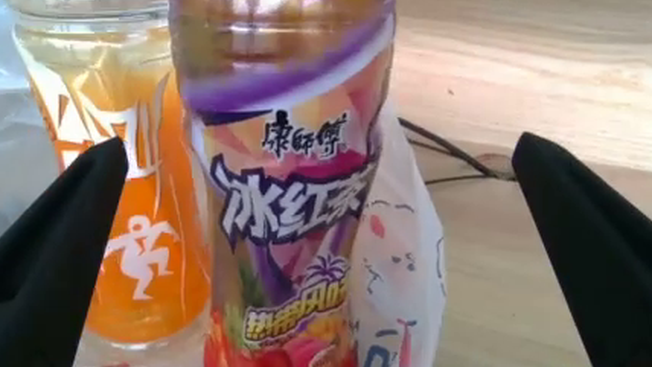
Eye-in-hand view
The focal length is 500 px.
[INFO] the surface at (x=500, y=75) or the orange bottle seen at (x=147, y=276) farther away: the surface at (x=500, y=75)
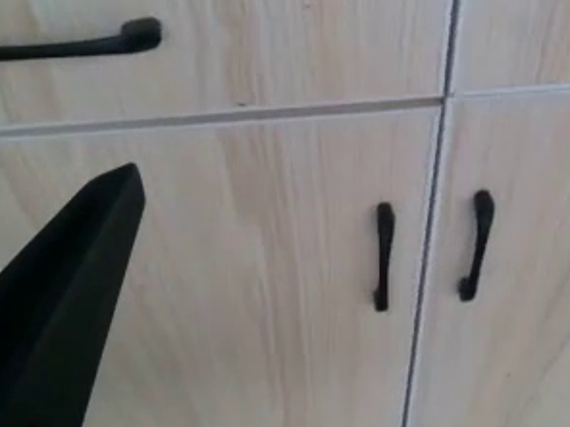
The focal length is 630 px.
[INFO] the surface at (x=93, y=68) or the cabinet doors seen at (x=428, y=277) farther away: the cabinet doors seen at (x=428, y=277)
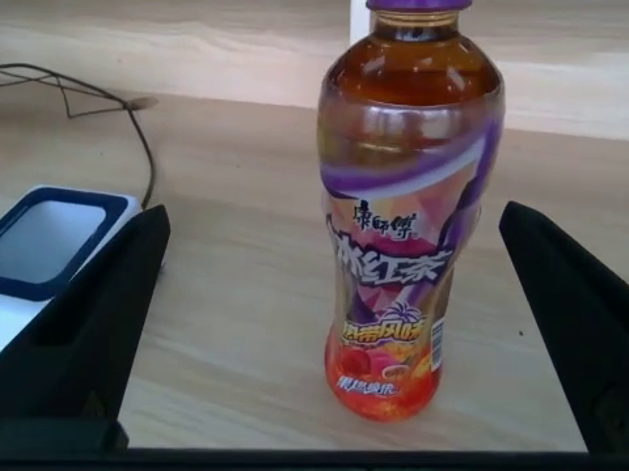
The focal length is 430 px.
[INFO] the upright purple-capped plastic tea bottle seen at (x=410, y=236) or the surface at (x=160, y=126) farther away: the surface at (x=160, y=126)
